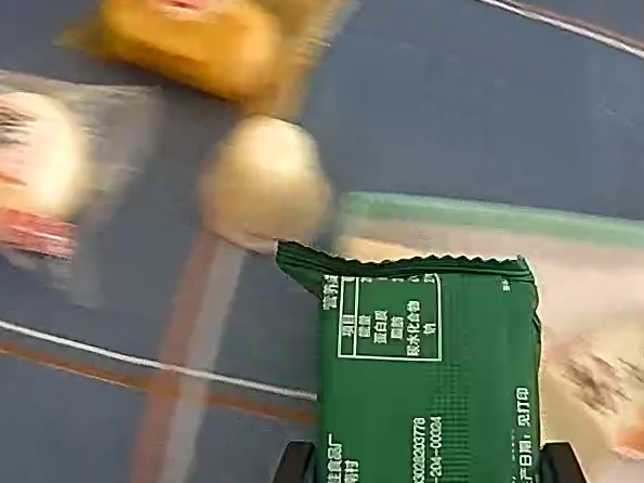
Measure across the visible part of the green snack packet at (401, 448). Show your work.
True size ~ 3.7 cm
Edges: (317, 459), (539, 431)
Size in pixels = sqrt((539 - 317)**2 + (459 - 431)**2) = 224 px
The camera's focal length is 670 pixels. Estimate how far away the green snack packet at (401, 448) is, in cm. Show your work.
Depth = focal length * true size / size in pixels = 670 * 3.7 / 224 = 11.1 cm
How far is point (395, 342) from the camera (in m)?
0.112
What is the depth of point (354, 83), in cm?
27.2
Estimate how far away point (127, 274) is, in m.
0.215
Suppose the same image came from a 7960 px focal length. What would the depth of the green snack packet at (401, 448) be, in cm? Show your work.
Depth = focal length * true size / size in pixels = 7960 * 3.7 / 224 = 131.5 cm
